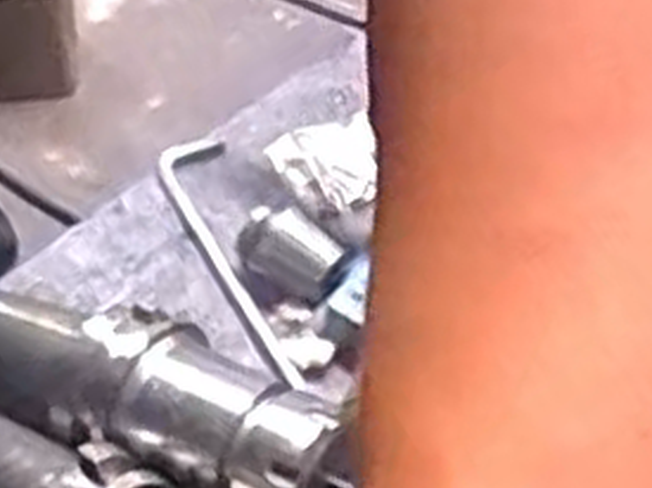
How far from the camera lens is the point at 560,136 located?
0.210 metres

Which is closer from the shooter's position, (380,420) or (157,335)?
(380,420)

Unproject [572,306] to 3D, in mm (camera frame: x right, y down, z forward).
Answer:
(36, 9, 208)

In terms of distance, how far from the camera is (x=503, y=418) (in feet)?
0.677

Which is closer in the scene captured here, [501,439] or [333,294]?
[501,439]

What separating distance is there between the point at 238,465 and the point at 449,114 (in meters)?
0.266

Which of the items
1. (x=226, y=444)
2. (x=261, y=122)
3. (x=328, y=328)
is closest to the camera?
(x=226, y=444)

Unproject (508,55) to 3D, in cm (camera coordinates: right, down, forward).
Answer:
(2.7, -2.8, 21.1)

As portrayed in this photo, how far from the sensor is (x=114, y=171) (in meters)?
1.750

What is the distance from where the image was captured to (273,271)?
22.41 inches

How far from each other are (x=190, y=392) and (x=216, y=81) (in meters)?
1.475

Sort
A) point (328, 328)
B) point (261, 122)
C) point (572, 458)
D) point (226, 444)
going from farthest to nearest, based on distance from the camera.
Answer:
point (261, 122) → point (328, 328) → point (226, 444) → point (572, 458)

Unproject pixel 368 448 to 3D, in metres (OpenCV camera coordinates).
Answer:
(0.007, 0.033, 0.225)

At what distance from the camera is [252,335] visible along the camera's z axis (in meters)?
0.565

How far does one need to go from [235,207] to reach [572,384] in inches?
15.83

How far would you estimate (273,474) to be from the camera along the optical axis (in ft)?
1.476

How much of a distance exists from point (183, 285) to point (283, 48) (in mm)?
1352

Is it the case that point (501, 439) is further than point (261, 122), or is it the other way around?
point (261, 122)

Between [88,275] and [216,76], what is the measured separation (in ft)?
4.497

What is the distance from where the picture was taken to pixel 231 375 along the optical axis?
0.483 m

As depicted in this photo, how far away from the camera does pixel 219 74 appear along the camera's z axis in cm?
192.5

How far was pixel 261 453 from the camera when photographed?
458mm

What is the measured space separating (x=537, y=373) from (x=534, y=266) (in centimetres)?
1.6
